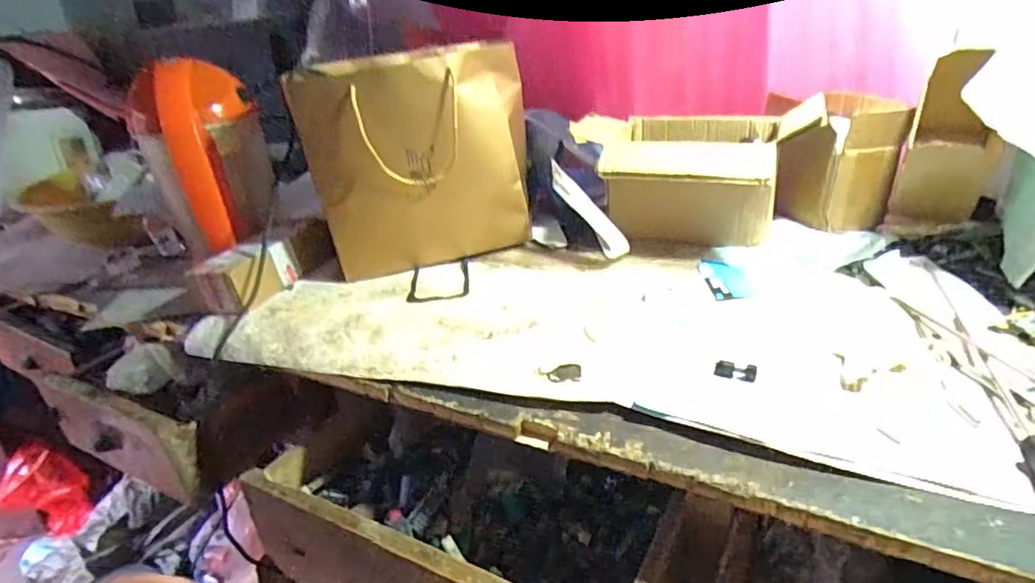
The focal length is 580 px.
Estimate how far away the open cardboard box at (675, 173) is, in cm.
79.1
